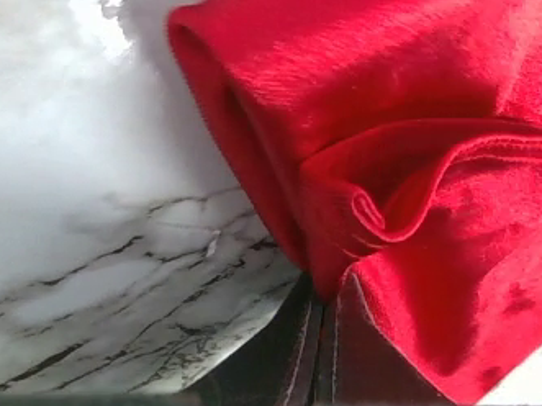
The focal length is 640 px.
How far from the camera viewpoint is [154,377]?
0.459ft

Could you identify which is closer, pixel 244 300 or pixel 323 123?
pixel 323 123

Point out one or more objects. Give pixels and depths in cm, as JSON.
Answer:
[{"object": "napkin", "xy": [532, 49], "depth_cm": 14.2}]

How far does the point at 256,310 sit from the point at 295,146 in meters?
0.05

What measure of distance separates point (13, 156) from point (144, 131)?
19 mm

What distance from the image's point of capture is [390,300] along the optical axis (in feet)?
0.56

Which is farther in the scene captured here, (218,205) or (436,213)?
(436,213)

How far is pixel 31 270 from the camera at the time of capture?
0.11m

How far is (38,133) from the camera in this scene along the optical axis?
0.09 meters

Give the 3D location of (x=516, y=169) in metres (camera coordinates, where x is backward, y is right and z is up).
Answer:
(-0.163, 0.065, 0.009)

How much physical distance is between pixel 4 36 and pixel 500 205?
5.11 inches

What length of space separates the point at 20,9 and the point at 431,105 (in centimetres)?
8.0

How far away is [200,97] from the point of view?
0.334ft

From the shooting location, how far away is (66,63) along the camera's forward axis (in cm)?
8.9

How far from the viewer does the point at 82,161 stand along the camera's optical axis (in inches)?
3.91

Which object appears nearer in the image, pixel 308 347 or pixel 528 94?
pixel 308 347

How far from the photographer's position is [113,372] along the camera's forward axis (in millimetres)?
132

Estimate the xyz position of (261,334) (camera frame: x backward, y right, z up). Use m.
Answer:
(-0.103, -0.001, -0.021)
